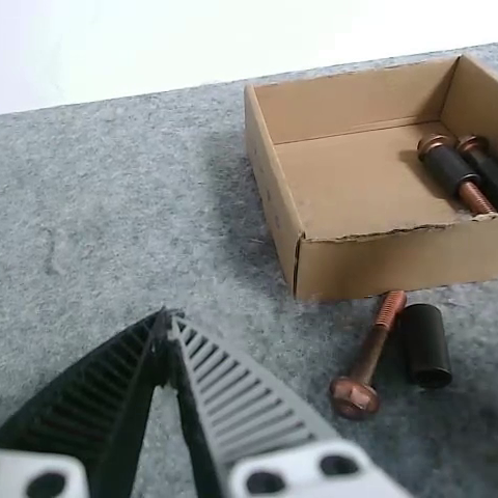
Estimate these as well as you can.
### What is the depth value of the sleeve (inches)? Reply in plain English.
Approximately 8.0 inches.

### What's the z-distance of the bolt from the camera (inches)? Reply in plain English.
8.2 inches from the camera.

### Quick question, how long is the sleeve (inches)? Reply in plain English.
I'd say 1.5 inches.

